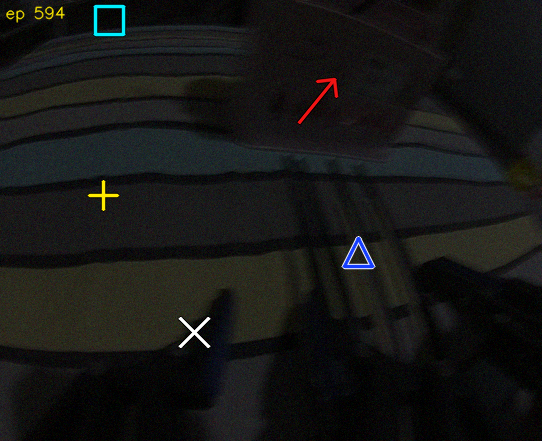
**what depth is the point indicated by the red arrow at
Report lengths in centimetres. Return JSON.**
{"estimate_cm": 16.2}

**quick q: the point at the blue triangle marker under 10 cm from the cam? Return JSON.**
{"estimate": false}

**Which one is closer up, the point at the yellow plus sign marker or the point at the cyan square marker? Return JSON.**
{"estimate": "point at the yellow plus sign marker"}

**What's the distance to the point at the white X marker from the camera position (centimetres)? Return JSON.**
{"estimate_cm": 8.6}

